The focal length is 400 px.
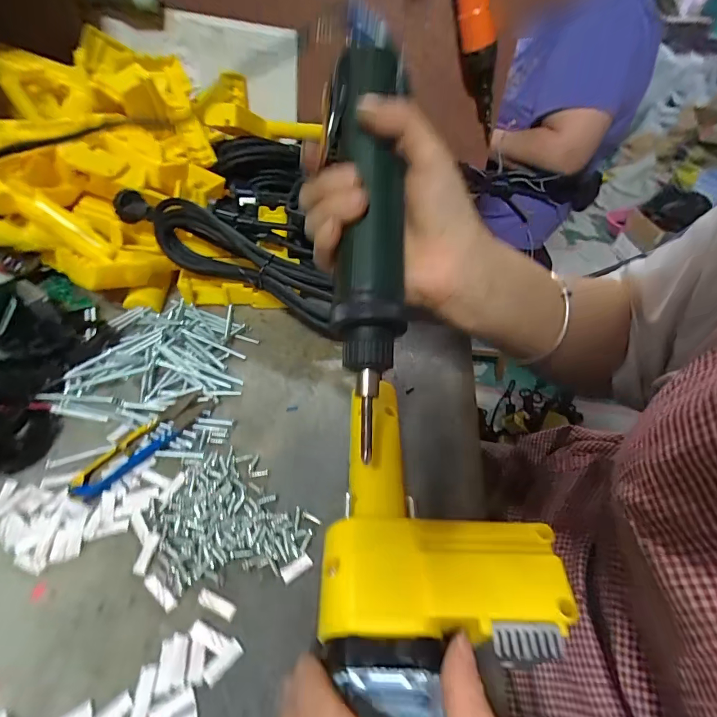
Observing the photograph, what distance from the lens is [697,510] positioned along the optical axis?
0.619 feet

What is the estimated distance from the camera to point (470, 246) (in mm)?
238

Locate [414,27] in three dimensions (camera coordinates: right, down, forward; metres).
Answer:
(0.072, -0.422, 0.510)

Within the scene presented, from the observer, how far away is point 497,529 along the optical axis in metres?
0.204

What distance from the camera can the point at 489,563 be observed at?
0.194 m

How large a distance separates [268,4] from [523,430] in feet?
3.418

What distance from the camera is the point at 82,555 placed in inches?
9.02

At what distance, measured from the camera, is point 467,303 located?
9.70 inches

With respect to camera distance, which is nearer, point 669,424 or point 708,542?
point 708,542

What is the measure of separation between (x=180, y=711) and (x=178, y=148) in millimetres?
545

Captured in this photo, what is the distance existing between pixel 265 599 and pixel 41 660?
10.9 centimetres

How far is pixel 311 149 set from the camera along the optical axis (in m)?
0.227

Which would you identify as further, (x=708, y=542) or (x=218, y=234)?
(x=218, y=234)

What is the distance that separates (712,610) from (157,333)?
39.2 centimetres

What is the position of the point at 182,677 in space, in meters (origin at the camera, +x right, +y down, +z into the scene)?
(-0.084, 0.153, 0.191)

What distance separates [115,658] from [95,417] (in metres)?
0.161

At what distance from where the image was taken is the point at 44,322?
341mm

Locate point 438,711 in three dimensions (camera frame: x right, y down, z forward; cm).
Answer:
(3.3, 14.4, 16.3)

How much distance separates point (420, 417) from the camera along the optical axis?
32.3 cm

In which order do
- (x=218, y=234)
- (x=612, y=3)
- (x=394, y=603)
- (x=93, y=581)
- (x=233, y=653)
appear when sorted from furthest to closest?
(x=612, y=3)
(x=218, y=234)
(x=93, y=581)
(x=233, y=653)
(x=394, y=603)

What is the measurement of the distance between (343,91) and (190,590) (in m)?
0.293

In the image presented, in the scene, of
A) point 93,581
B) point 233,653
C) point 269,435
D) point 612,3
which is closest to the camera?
point 233,653

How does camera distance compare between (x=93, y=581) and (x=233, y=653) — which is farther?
(x=93, y=581)
